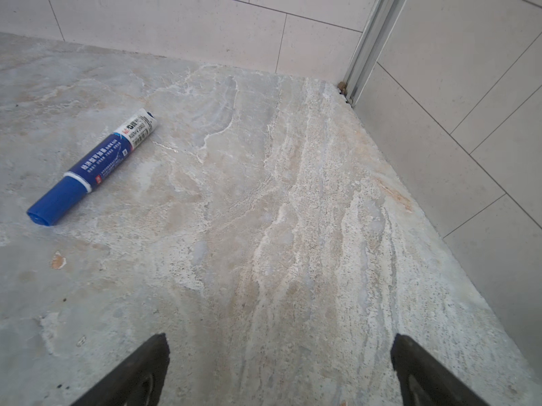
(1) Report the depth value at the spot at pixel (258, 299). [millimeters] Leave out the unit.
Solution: 164
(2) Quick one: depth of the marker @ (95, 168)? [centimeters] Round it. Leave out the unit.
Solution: 18
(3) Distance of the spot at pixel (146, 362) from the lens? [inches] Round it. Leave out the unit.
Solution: 3
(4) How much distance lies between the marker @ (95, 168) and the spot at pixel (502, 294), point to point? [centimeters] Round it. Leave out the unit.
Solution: 41
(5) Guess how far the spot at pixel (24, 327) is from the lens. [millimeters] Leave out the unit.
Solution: 127
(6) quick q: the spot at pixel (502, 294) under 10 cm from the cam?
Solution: no
